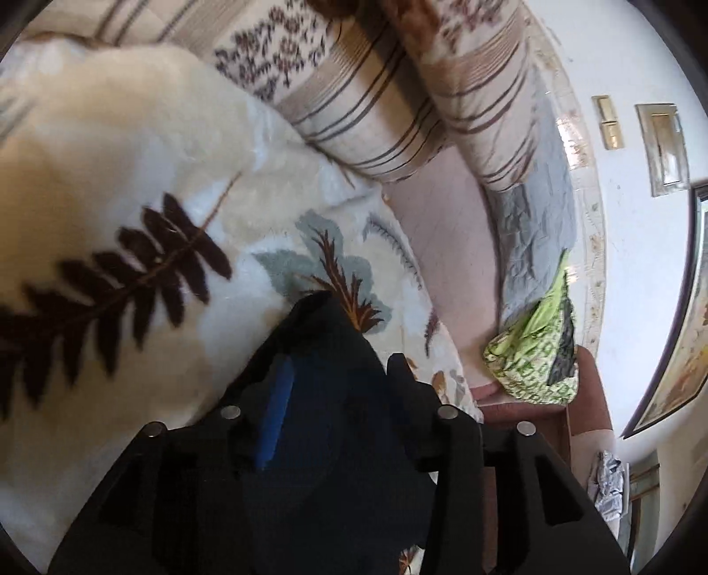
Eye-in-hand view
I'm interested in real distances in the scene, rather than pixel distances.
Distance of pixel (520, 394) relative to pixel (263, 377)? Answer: The distance is about 83.9 cm.
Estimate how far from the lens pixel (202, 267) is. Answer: That's 11.2 cm.
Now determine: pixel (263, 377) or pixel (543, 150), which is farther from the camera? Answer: The farther one is pixel (543, 150).
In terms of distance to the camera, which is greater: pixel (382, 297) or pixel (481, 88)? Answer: Pixel (382, 297), it's more distant.
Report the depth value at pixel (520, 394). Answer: Approximately 65.3 cm.
